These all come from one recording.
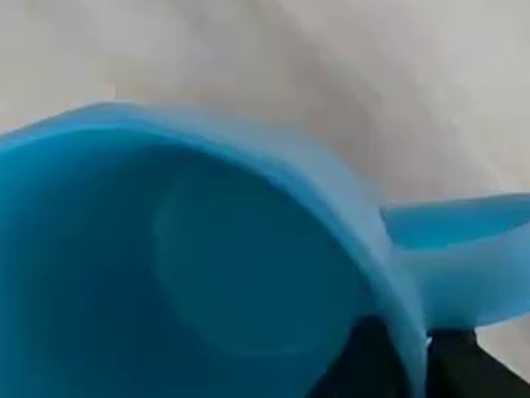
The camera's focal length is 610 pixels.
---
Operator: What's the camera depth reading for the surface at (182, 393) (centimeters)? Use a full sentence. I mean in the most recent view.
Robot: The photo places the surface at (182, 393) at a depth of 14.5 centimeters.
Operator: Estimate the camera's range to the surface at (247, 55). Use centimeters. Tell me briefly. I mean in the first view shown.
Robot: The depth of the surface at (247, 55) is 18.3 centimeters.
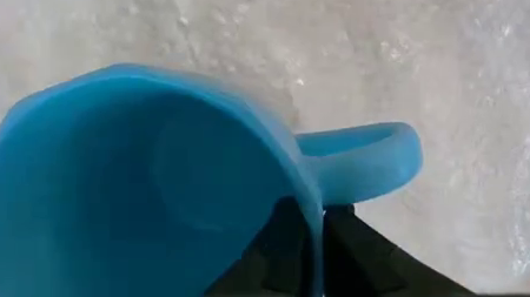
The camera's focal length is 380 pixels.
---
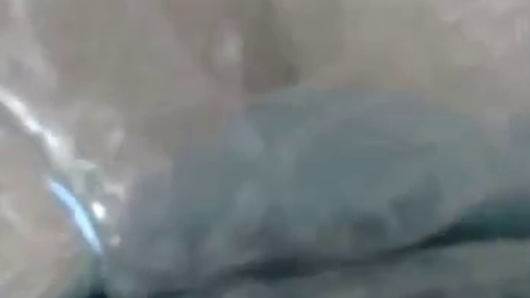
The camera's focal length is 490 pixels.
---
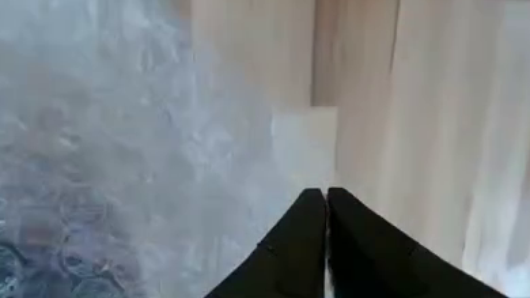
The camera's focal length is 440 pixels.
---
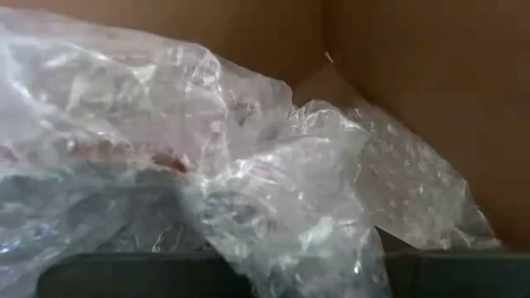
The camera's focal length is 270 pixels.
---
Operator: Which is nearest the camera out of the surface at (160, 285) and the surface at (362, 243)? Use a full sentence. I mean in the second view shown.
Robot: Of the two, the surface at (160, 285) and the surface at (362, 243), the one nearest the camera is the surface at (362, 243).
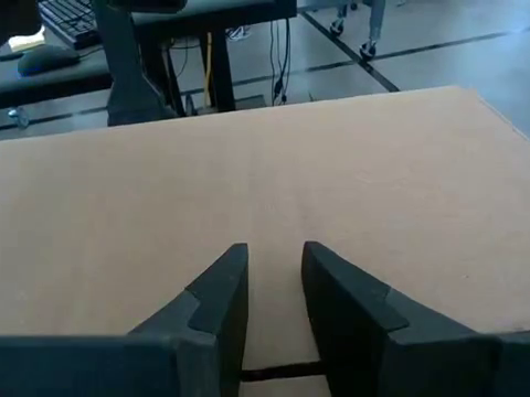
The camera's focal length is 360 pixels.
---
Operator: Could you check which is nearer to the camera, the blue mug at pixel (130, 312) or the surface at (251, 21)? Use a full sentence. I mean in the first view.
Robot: The blue mug at pixel (130, 312) and the surface at (251, 21) differ in depth, and the closer of them is the blue mug at pixel (130, 312).
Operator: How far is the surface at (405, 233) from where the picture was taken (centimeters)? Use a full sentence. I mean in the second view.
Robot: The estimated depth of the surface at (405, 233) from the camera is 23.8 centimeters.
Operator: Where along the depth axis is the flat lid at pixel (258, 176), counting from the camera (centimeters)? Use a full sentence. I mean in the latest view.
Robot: Looking through the camera, the flat lid at pixel (258, 176) is about 13.7 centimeters away.
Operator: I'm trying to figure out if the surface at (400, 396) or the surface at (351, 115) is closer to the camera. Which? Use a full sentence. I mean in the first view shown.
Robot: In the depth comparison of the surface at (400, 396) and the surface at (351, 115), the closer one is the surface at (400, 396).
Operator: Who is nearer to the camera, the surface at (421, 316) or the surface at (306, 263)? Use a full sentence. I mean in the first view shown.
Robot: Out of the surface at (421, 316) and the surface at (306, 263), closest to the camera is the surface at (421, 316).
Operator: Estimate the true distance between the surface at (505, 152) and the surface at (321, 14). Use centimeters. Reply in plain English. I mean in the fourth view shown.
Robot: Straight-line distance, the surface at (505, 152) to the surface at (321, 14): 20.0 centimeters.
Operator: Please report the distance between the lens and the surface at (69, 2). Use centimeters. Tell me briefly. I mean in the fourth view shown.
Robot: The scene depth at the surface at (69, 2) is 19.3 centimeters.
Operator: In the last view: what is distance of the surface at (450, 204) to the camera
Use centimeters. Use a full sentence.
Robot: Seen from the camera, the surface at (450, 204) lies at a depth of 12.2 centimeters.
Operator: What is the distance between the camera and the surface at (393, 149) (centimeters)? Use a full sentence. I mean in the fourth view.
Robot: The distance from the camera to the surface at (393, 149) comes out to 29.0 centimeters.
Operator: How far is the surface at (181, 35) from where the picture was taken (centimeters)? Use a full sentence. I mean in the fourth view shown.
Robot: The distance from the camera to the surface at (181, 35) is 21.6 centimeters.
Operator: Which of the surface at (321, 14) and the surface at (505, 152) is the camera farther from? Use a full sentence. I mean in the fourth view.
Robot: Of the pair the surface at (321, 14) and the surface at (505, 152), the one farther out is the surface at (505, 152).
